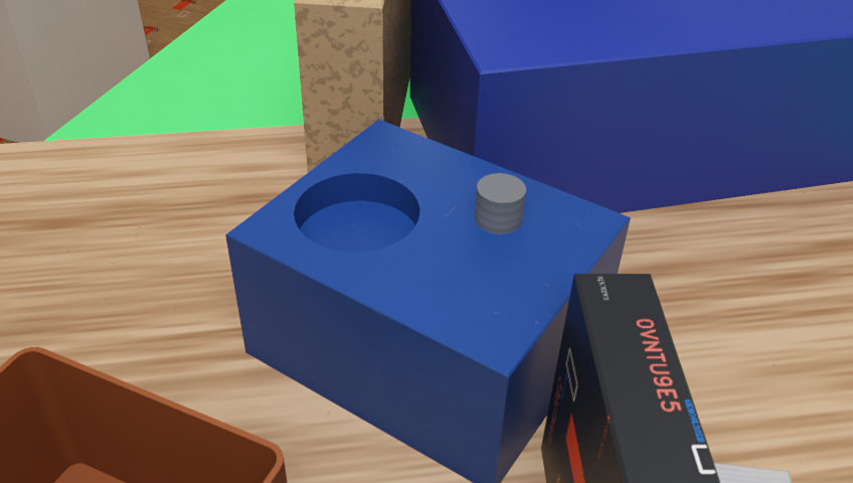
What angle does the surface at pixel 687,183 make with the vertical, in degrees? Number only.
0
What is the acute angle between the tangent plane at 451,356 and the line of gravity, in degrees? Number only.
0
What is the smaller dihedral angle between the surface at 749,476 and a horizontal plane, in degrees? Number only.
0
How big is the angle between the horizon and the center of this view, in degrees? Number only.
41
